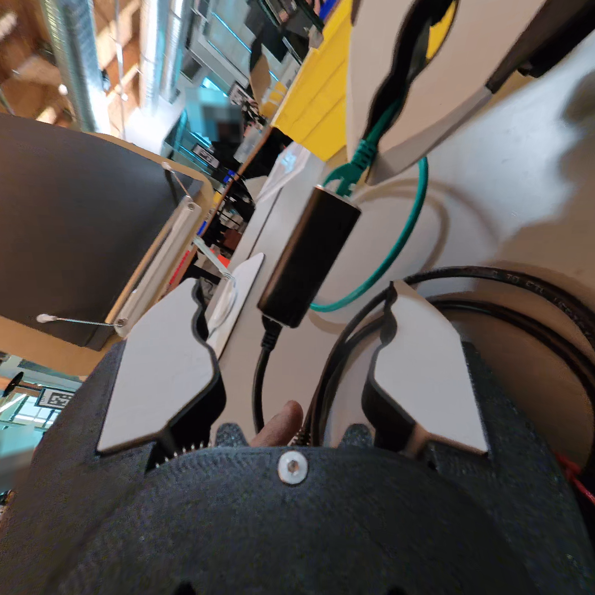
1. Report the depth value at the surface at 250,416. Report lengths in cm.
24.2 cm
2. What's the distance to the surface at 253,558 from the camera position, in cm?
3.9 cm
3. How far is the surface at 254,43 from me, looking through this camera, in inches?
80.0 in
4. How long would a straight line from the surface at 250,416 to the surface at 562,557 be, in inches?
9.1 in
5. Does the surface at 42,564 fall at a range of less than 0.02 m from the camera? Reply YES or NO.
NO
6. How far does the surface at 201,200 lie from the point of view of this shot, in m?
0.401 m
